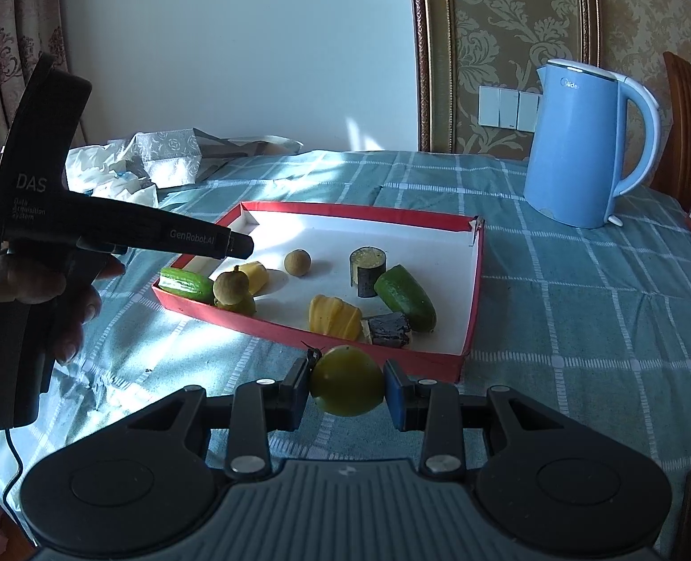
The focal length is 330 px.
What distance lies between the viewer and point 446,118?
0.63 metres

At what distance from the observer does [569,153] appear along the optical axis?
0.36 metres

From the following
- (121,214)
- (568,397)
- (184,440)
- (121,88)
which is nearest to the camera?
(184,440)

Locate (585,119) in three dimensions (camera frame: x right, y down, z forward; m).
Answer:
(0.315, -0.213, 0.316)

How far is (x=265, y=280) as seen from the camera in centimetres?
33.7

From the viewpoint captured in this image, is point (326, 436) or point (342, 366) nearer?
point (342, 366)

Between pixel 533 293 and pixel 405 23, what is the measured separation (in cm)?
63.3

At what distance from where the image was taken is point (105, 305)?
1.138ft

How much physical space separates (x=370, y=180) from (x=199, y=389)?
1.663 ft

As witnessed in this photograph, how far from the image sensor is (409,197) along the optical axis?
474mm

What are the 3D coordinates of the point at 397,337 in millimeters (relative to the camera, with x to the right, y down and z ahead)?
(38, 41, 239)

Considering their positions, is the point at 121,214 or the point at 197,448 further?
the point at 121,214

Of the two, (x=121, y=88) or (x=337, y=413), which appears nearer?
(x=337, y=413)

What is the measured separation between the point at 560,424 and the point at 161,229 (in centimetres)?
16.5

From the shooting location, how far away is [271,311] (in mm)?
314

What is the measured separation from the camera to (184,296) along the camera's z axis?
31.4cm

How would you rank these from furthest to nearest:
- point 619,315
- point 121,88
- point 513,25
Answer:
point 121,88 > point 513,25 > point 619,315

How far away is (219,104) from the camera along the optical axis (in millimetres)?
806

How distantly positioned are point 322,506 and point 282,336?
22.8 cm

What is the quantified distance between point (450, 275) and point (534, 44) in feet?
1.89

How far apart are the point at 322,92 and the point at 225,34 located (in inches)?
13.07

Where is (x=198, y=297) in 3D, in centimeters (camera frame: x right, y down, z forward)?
(-14.7, 1.6, 31.1)

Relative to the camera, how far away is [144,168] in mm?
614
